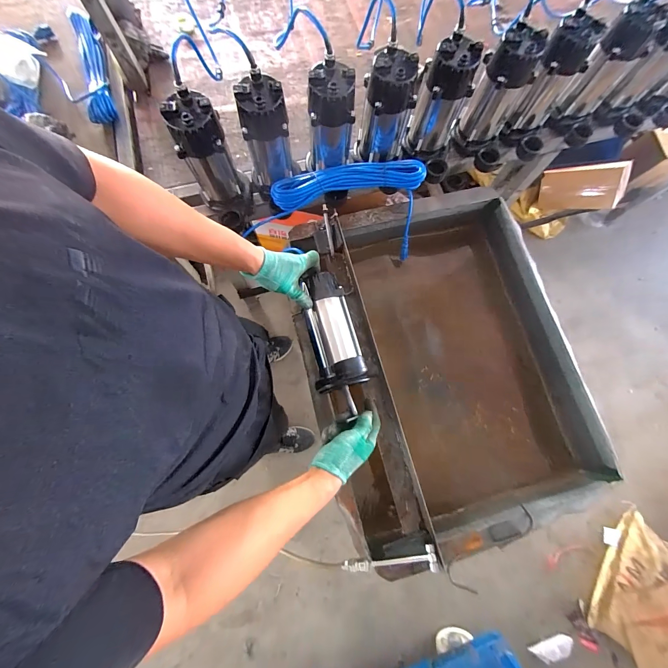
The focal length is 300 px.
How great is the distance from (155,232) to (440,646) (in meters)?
1.570

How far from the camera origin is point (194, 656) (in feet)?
3.724

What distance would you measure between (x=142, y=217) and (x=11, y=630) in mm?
403

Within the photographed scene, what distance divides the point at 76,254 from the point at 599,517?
1.868 metres

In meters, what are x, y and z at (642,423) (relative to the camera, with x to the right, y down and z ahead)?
(1.414, 0.412, 1.381)

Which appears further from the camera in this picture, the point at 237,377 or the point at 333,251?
the point at 333,251

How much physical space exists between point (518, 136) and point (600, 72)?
7.07 inches

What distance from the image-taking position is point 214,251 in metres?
0.464

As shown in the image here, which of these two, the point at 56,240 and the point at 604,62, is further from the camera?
the point at 604,62

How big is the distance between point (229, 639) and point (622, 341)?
211.4 centimetres

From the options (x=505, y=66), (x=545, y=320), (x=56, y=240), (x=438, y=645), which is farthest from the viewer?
(x=438, y=645)

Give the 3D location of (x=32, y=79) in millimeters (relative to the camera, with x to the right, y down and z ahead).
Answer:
(-715, -602, 715)

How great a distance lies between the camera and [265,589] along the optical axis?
3.739 feet

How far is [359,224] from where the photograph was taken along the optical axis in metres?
0.729

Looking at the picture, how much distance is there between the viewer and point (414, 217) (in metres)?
0.746

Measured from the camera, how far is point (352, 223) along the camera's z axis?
2.406 ft

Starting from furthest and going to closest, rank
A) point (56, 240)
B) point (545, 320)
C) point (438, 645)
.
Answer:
point (438, 645)
point (545, 320)
point (56, 240)

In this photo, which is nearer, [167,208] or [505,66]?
[167,208]

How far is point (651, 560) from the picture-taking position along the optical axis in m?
1.123

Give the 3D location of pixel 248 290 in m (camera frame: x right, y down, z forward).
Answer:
(-0.347, -0.178, 1.225)

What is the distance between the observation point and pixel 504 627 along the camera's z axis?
1213mm

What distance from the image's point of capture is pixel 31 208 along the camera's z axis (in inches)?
7.80

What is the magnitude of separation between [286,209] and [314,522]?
48.40 inches
